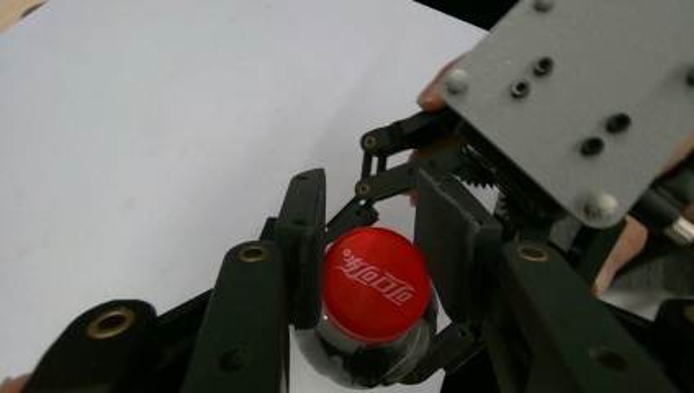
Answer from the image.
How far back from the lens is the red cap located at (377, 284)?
9.1 cm
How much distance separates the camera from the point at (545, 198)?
13.2 cm
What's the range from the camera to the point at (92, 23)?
35.1 cm
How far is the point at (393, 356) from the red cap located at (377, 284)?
2.1 cm
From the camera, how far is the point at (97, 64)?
33.1 cm
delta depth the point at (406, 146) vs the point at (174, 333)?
10.1 cm
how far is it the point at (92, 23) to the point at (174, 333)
40.9 cm
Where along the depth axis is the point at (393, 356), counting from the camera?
9.5 cm
